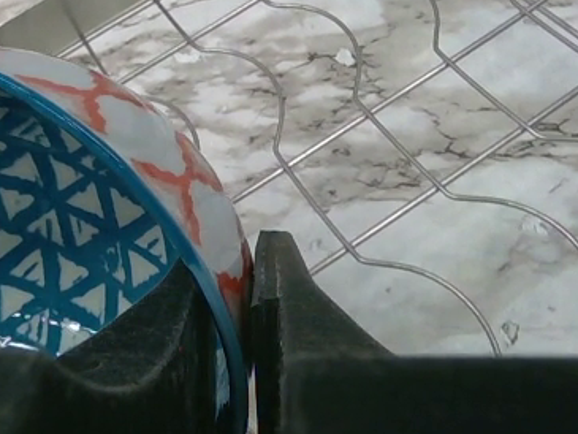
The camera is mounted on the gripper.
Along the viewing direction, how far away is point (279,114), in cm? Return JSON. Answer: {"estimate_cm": 30.1}
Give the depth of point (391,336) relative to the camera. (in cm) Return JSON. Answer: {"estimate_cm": 24.5}
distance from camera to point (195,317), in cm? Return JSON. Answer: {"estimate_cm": 9.8}
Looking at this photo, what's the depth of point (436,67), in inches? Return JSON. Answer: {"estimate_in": 11.6}
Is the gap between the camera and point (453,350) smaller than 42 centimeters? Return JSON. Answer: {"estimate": true}
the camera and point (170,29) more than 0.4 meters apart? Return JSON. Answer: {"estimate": false}
